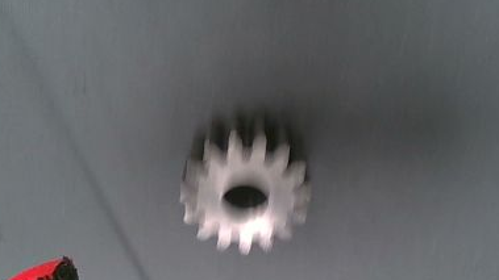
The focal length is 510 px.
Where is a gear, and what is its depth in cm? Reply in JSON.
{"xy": [244, 187], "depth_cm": 16.2}
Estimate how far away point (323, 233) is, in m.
0.201
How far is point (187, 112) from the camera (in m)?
0.170
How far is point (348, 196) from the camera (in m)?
0.192
